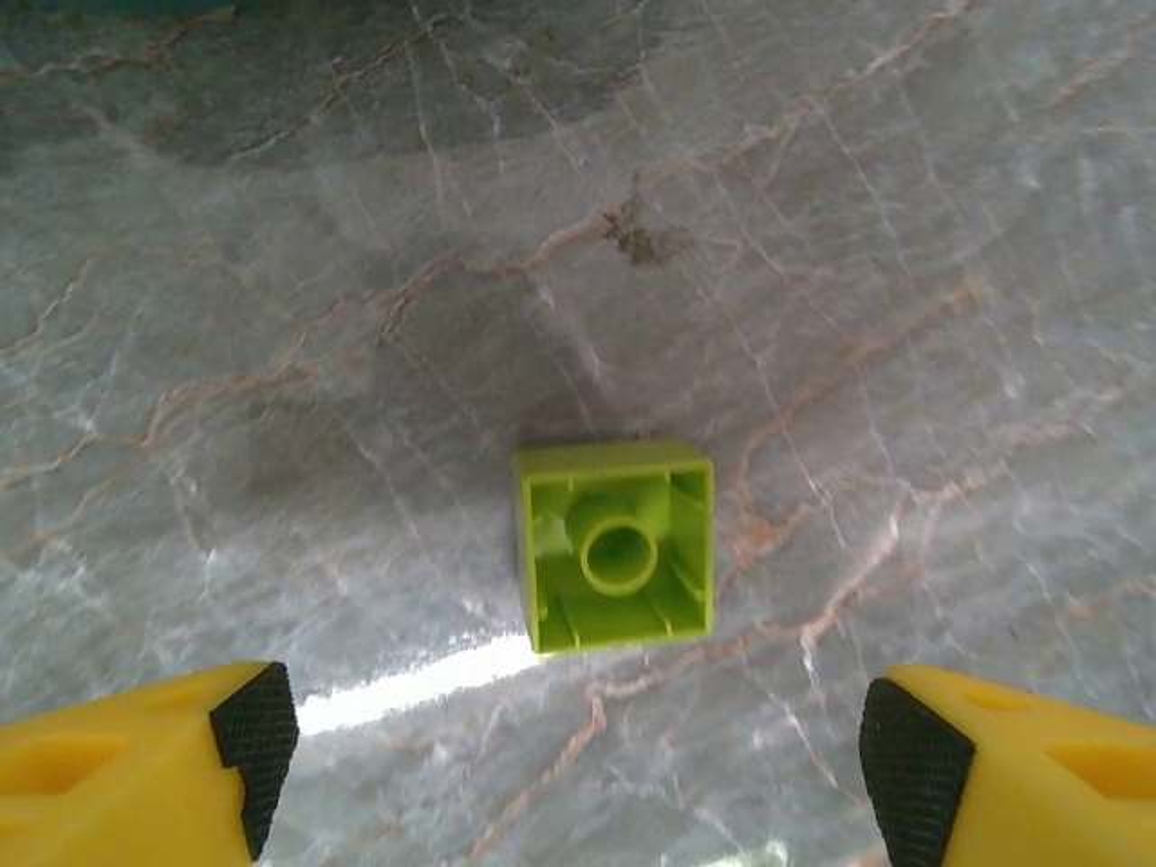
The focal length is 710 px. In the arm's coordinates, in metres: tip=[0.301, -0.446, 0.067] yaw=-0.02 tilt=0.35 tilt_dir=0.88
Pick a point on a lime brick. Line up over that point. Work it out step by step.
Lime brick: at (615, 548)
Where the gripper would land: (541, 607)
Error right in the image ≈ 0.014 m
Error up in the image ≈ 0.008 m
Image right, in the arm's axes = (cos(yaw), sin(yaw)) = (cos(-0.02), sin(-0.02)) = (1.000, -0.020)
Image up, in the arm's axes = (-sin(yaw), cos(yaw)) = (0.020, 1.000)
Move = error right × image right + error up × image up = 0.014 × (1.000, -0.020) + 0.008 × (0.020, 1.000) = (0.014, 0.008) m
New position = tip + move = (0.301, -0.446) + (0.014, 0.008) = (0.315, -0.438) m
Distance to move = √(0.014² + 0.008²) = 0.016 m
Lined up to begin with (within 0.02 m)? 0.016 < 0.02, so yes
